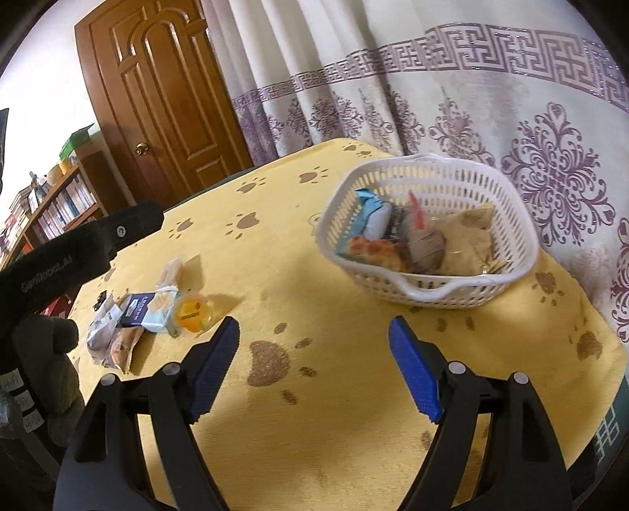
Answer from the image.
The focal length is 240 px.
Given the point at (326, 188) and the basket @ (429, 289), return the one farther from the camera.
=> the point at (326, 188)
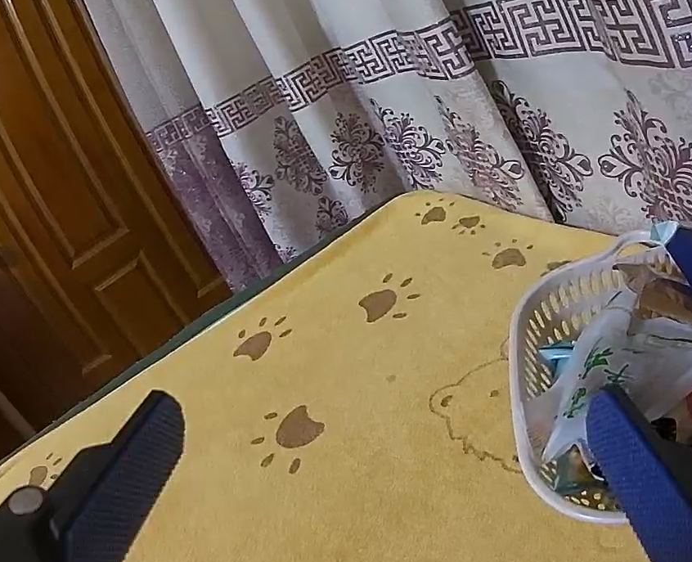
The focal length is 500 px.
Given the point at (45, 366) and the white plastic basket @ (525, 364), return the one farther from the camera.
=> the point at (45, 366)
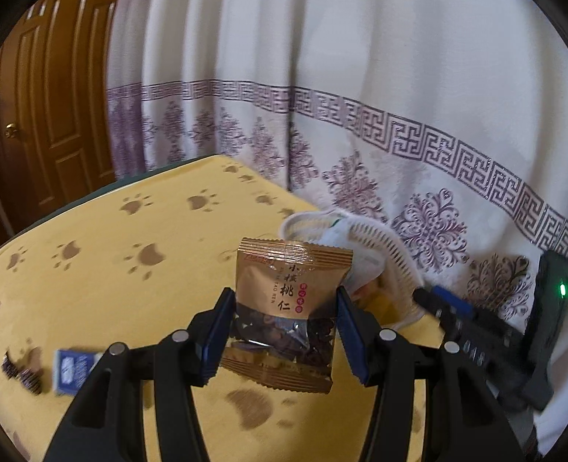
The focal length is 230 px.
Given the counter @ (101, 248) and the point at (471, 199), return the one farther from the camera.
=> the counter @ (101, 248)
